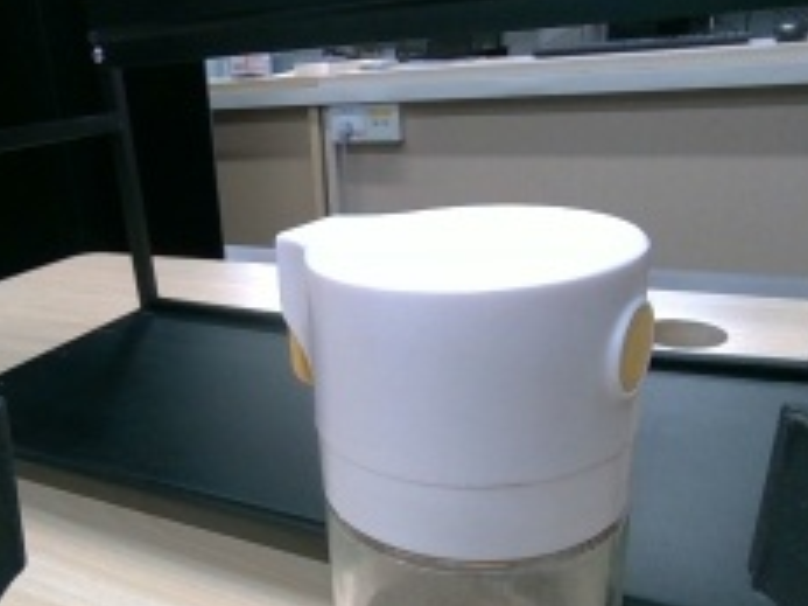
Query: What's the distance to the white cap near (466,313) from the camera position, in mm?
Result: Looks like 114 millimeters.
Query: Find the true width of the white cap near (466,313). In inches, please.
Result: Looks like 2.2 inches.
